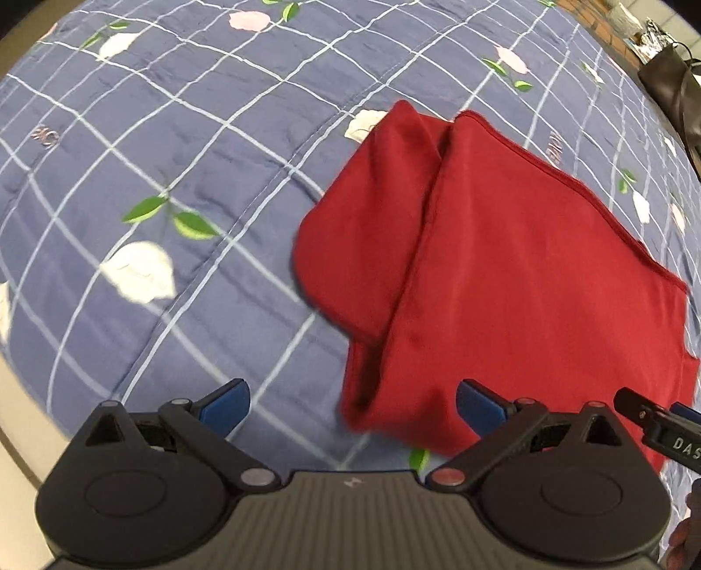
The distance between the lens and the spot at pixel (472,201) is 22.0 centimetres.
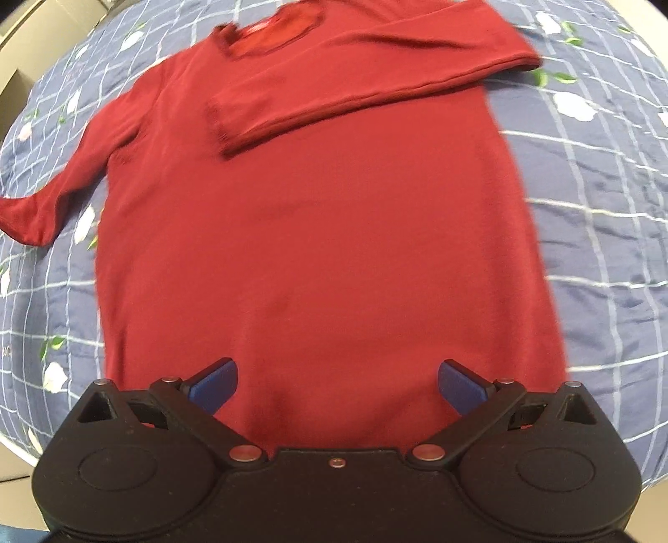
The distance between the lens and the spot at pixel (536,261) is 19.3 centimetres.
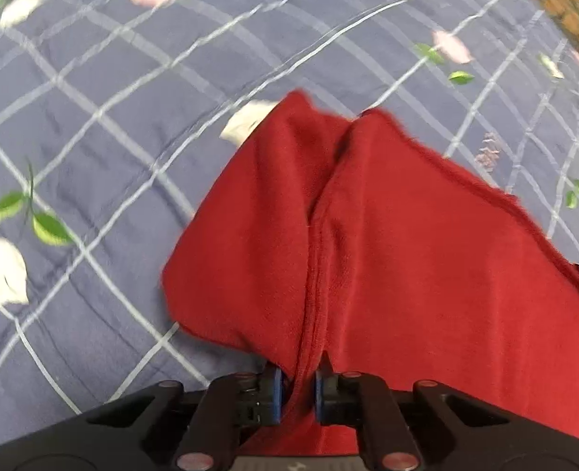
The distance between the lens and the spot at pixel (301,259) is 15.2 centimetres.
